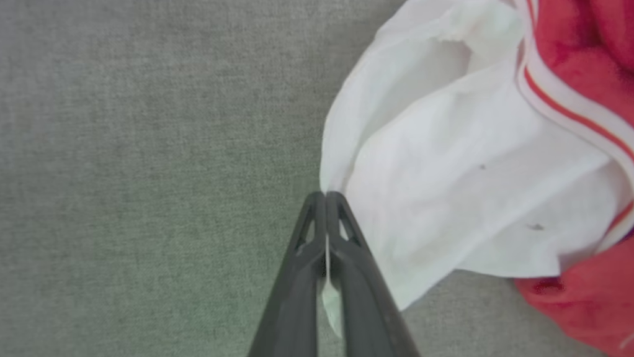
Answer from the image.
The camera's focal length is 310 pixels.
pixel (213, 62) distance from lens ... 0.120 metres.
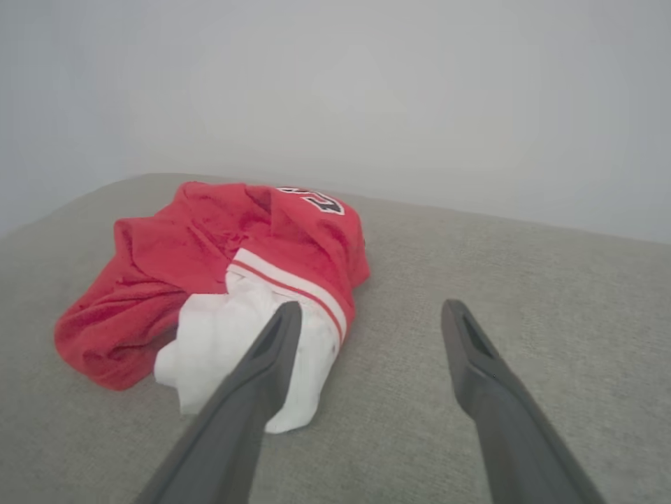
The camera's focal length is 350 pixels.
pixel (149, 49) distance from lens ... 0.648 metres.
